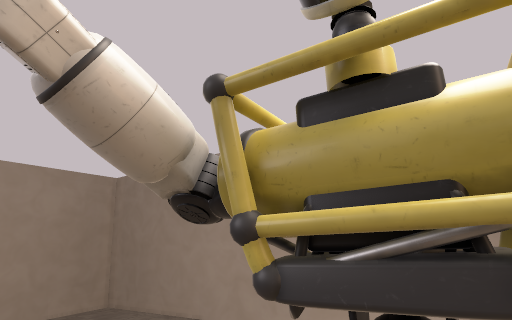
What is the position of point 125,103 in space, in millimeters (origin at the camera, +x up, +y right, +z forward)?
(86, -198, 479)

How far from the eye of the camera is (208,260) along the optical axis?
197.77 inches

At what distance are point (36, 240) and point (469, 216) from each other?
6.61 meters

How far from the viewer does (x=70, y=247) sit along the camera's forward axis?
230.69 inches

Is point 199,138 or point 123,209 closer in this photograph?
point 199,138

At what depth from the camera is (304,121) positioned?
0.49 meters

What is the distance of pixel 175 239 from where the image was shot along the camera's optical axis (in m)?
5.53

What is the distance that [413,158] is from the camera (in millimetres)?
385

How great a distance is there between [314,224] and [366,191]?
0.09 m

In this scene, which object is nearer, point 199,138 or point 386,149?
point 386,149

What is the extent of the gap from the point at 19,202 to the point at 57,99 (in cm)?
616.5

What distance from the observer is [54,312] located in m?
5.46

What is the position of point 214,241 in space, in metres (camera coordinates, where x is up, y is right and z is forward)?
(-1.296, -0.660, 5.027)

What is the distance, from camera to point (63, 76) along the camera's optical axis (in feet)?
1.43

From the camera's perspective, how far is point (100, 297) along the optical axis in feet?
20.18

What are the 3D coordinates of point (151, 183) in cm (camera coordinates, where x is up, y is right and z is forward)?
(-4.4, -19.7, 59.5)

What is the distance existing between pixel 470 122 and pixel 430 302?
0.663 ft

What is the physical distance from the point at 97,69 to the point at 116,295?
6.79 m

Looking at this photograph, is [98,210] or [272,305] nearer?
[272,305]

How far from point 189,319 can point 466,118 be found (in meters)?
5.38

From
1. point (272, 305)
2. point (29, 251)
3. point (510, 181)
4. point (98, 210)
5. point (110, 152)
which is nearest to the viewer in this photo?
point (510, 181)

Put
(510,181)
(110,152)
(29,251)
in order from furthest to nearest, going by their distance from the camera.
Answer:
(29,251) → (110,152) → (510,181)

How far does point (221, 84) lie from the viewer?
0.50 meters
